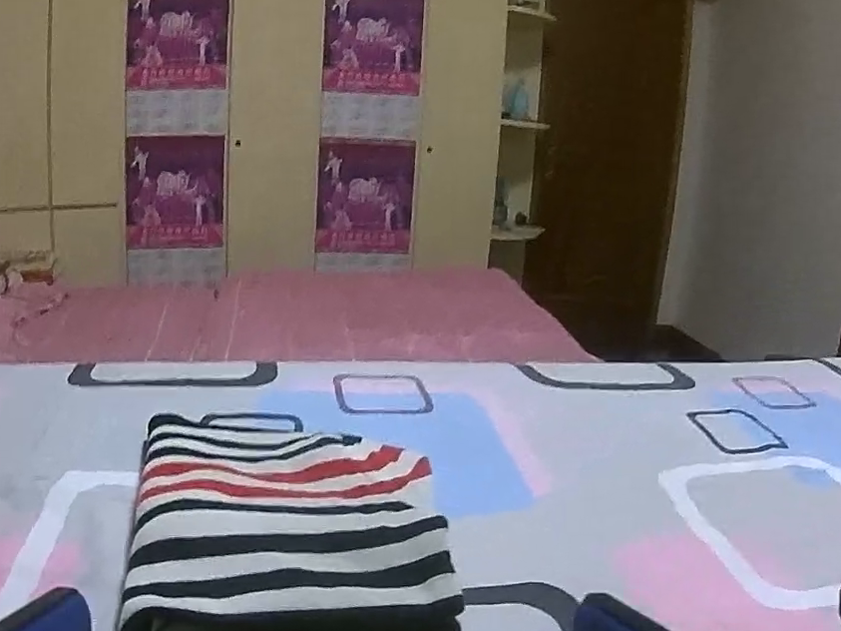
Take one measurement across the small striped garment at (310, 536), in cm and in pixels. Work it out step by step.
Actual size ≈ 21.8 cm
Endpoints: (130, 536), (449, 536)
Apparent size = 449 - 130 = 319 px
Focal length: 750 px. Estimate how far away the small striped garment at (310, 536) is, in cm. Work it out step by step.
Depth = focal length × actual size / apparent size = 750 × 21.8 / 319 = 51.3 cm
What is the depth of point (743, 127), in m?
3.09
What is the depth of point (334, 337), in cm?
179.7
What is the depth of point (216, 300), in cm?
217.7
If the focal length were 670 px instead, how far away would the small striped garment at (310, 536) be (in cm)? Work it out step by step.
Depth = focal length × actual size / apparent size = 670 × 21.8 / 319 = 45.8 cm
